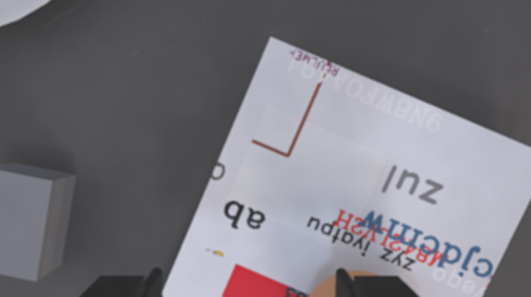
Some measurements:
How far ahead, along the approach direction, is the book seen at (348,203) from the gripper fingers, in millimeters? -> 20 mm
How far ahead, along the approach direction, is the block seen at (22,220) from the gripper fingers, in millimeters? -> 34 mm
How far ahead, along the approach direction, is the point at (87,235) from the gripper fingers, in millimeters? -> 56 mm
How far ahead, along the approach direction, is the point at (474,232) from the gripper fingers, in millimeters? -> 19 mm
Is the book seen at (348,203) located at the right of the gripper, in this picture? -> Yes
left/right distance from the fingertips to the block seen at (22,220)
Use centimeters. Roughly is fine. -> 11 cm left
